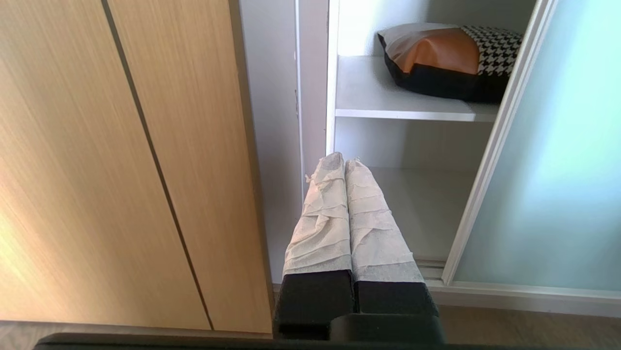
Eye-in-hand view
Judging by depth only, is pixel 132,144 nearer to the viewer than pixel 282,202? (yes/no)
Yes.
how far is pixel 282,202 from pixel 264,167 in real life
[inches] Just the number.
4.1
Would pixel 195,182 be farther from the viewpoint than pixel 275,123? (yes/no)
No.
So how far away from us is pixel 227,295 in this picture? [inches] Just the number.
26.9
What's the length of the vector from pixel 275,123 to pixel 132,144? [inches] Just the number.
9.7
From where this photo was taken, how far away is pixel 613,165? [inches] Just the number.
25.5
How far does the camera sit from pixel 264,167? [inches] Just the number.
26.0
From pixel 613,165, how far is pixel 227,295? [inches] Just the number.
33.9
